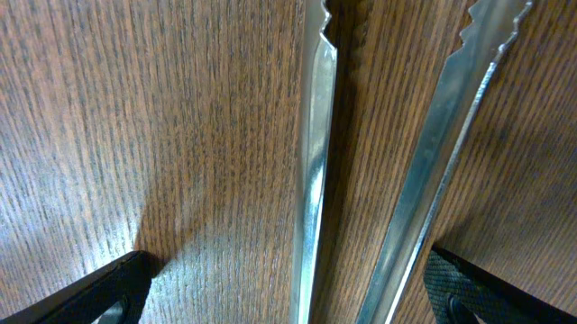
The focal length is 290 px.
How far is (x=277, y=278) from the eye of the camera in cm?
9.9

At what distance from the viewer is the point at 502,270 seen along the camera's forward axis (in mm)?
98

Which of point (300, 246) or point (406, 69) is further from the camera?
point (300, 246)

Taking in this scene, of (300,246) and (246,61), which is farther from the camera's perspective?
(300,246)

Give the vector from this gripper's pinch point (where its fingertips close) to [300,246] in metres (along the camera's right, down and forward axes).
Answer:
(0.005, -0.007, -0.002)

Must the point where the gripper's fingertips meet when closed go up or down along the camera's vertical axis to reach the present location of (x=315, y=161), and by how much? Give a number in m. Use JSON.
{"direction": "up", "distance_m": 0.034}

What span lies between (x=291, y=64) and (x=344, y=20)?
16 millimetres

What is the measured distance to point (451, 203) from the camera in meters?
0.088

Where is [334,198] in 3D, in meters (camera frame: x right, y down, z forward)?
(0.013, 0.011, 0.087)

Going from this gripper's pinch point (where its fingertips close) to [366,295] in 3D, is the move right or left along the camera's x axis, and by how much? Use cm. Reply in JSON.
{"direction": "right", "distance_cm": 2.8}

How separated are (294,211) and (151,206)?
0.142 ft

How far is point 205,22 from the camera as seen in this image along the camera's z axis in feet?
0.222

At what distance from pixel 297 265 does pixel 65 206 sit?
0.074 m

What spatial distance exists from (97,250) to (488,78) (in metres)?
0.125

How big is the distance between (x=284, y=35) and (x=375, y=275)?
0.081 metres

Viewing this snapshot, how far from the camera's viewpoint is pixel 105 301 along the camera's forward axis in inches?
2.89

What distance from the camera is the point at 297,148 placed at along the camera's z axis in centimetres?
8.1

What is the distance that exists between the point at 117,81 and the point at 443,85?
82 mm

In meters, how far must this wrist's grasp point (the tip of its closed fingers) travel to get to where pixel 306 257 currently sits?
0.007

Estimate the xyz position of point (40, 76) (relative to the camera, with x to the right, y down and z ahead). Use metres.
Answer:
(-0.062, -0.022, 0.072)

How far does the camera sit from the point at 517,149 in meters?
0.081

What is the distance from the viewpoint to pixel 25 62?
0.071 metres

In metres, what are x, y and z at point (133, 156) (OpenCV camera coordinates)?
(-0.043, -0.002, 0.081)

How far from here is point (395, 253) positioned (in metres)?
0.095
